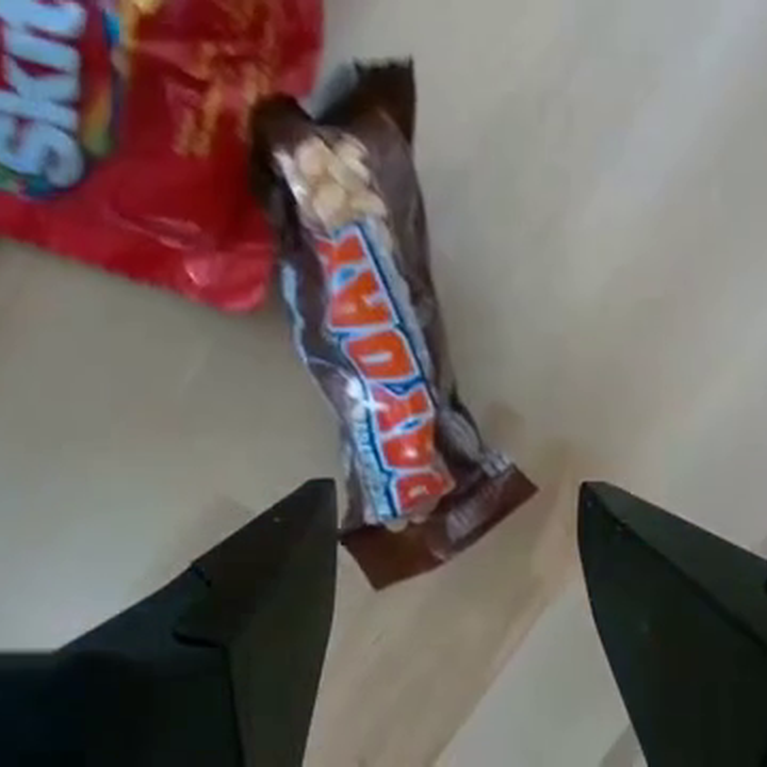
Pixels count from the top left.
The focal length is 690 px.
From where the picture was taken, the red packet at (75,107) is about 10.9cm away.
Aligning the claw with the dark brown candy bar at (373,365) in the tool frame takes 1.4cm left and 1.9cm up.
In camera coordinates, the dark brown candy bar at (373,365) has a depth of 11.9cm.
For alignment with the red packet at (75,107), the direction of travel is left.
